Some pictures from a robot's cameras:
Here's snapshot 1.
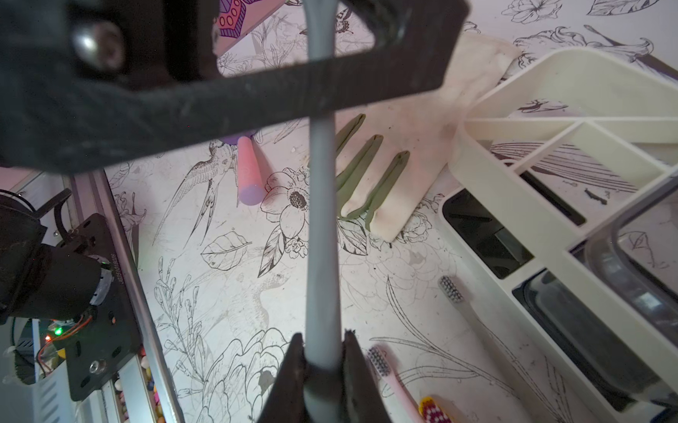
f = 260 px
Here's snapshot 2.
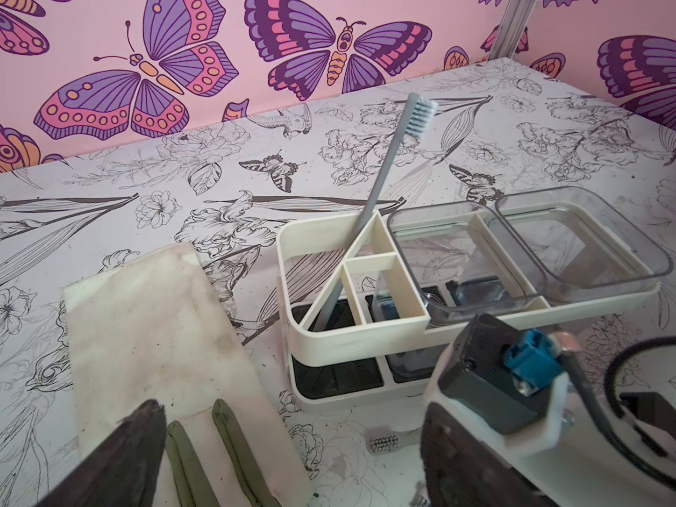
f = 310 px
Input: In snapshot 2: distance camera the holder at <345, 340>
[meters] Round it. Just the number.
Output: 0.16
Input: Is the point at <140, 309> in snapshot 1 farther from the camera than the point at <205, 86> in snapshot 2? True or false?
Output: False.
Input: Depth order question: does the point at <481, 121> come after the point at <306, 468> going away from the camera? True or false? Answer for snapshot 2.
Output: True.
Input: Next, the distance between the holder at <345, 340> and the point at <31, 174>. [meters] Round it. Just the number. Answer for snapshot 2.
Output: 0.51
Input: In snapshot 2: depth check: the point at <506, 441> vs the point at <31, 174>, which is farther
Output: point at <31, 174>
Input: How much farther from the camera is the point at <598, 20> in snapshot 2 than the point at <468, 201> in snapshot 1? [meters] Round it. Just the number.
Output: 0.39
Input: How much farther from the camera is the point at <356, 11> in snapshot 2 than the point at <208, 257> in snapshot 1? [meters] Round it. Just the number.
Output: 0.27
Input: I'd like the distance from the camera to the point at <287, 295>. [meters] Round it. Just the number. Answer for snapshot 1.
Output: 0.23
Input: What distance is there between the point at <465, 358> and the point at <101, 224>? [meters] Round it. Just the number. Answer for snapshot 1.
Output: 0.42
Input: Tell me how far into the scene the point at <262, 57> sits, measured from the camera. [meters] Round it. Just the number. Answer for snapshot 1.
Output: 0.40
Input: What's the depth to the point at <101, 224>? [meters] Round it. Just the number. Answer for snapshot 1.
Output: 0.31
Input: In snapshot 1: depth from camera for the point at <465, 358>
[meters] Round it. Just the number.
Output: 0.19
